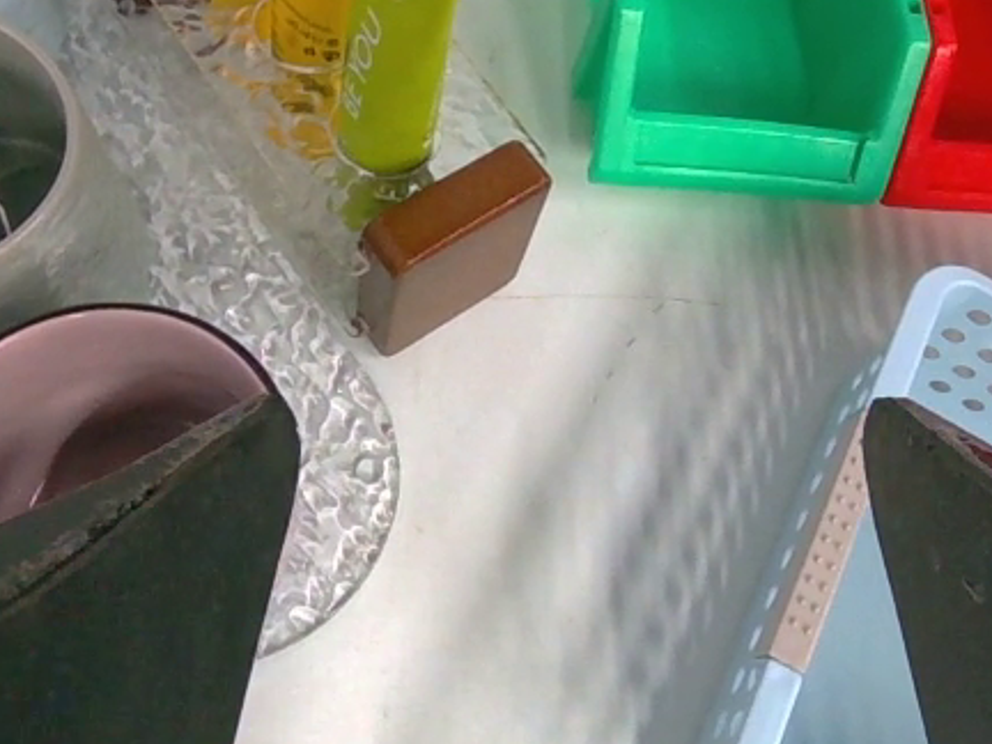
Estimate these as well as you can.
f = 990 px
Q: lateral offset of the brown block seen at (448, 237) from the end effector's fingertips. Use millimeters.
Something like 39mm left.
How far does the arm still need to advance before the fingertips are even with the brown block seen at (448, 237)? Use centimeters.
About 11.9cm along the axis.
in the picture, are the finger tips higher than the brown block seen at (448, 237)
No.
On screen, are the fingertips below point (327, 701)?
No.
